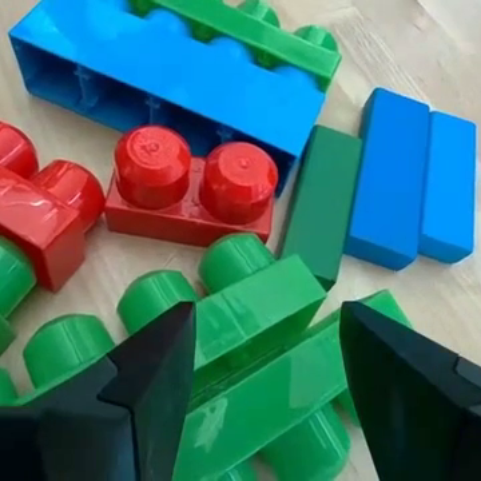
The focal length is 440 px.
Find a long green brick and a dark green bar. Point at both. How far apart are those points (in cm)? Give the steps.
Long green brick: at (238, 321), depth ≈ 13.5 cm
Dark green bar: at (321, 206), depth ≈ 17.8 cm
Gap across the image ≈ 5.3 cm
Depth gap = 17.8 − 13.5 = 4.3 cm
Distance = √(gap across the image² + depth gap²) = √(5.3² + 4.3²) = 6.8 cm
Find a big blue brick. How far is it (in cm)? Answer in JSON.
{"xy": [165, 80], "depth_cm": 17.3}
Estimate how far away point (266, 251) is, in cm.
15.4
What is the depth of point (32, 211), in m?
0.14
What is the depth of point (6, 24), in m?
0.22
